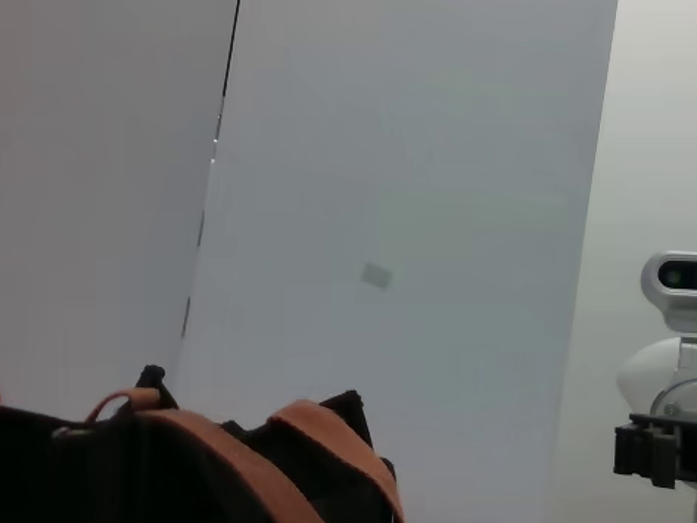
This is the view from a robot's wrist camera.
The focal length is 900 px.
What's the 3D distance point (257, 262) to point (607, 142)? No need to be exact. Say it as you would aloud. thirty-nine centimetres
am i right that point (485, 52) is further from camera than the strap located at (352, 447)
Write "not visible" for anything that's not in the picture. yes
